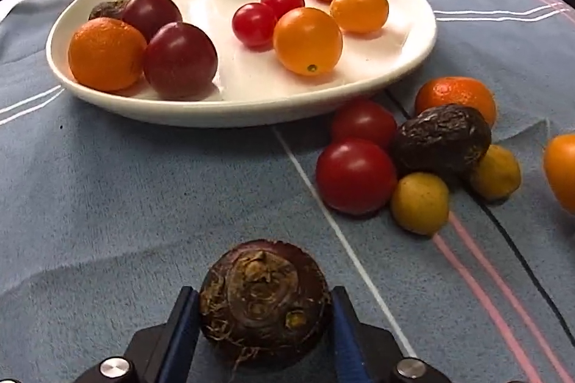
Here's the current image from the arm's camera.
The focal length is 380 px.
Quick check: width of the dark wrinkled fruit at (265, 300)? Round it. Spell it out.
Four centimetres
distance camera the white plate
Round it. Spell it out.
Twenty centimetres
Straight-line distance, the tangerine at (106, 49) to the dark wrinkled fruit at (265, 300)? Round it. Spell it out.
Fifteen centimetres
